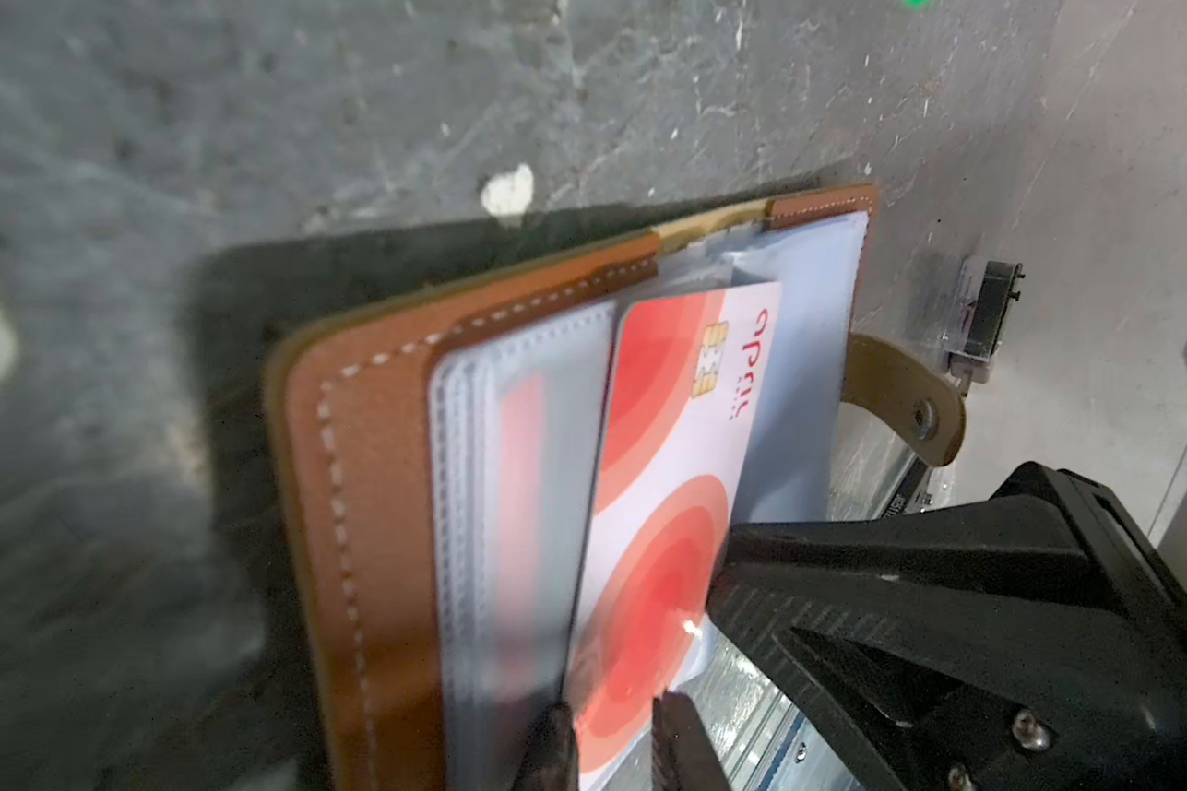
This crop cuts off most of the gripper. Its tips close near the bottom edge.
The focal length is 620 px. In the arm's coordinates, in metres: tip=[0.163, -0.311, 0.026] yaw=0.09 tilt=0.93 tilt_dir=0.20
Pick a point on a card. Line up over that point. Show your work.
Card: pixel (695, 342)
Spot straight below the gripper: (571, 718)
Offset right in the image ≈ 0.027 m
Offset up in the image ≈ 0.053 m
Image right, in the arm's axes = (cos(yaw), sin(yaw)) = (cos(0.09), sin(0.09)) = (0.996, 0.090)
Image up, in the arm's axes = (-sin(yaw), cos(yaw)) = (-0.090, 0.996)
Move = offset right × image right + offset up × image up = 0.027 × (0.996, 0.090) + 0.053 × (-0.090, 0.996) = (0.022, 0.055) m
Goal = tip + move = (0.163, -0.311) + (0.022, 0.055) = (0.185, -0.256) m
Length of the move = √(0.022² + 0.055²) = 0.059 m
Already lined up (within 0.02 m)? 0.059 ≥ 0.02, so no
